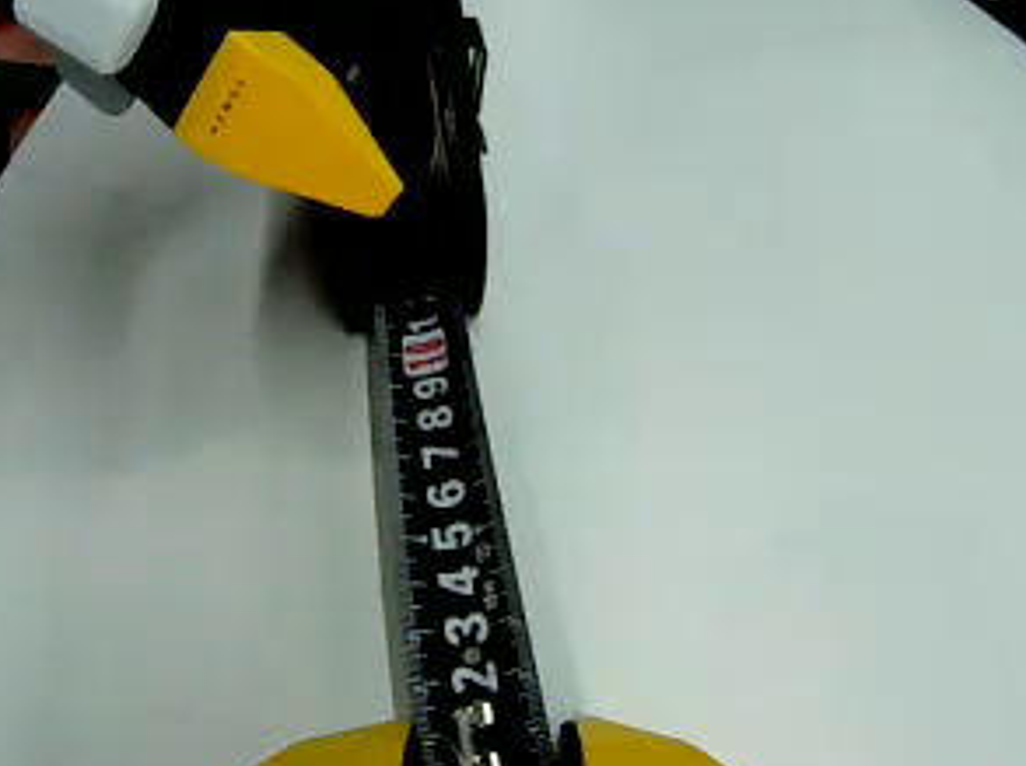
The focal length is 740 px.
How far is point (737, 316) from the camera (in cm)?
19.6
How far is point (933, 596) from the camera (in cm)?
13.9
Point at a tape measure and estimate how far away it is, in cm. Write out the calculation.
Location: (449, 557)
Edges: (385, 565), (505, 540)
Span in the image = sqrt((505 - 385)^2 + (565 - 540)^2) = 123 px
Actual span: about 2.3 cm
Distance from the camera = focal length * actual span / span in the image = 740 * 2.3 / 123 = 13.8 cm
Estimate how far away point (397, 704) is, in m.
0.134
